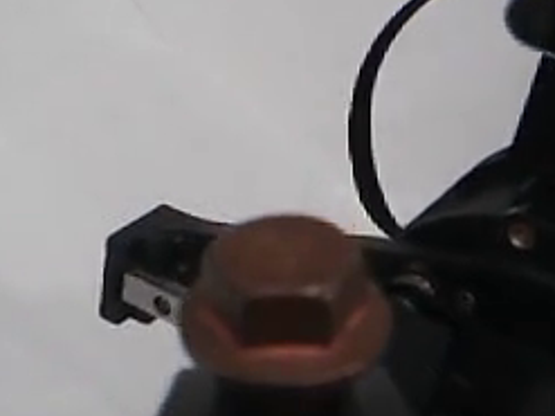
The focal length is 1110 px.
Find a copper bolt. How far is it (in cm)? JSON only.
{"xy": [286, 309], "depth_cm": 9.9}
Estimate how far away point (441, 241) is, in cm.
20.9
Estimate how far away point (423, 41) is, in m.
0.741
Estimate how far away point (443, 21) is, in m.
0.733
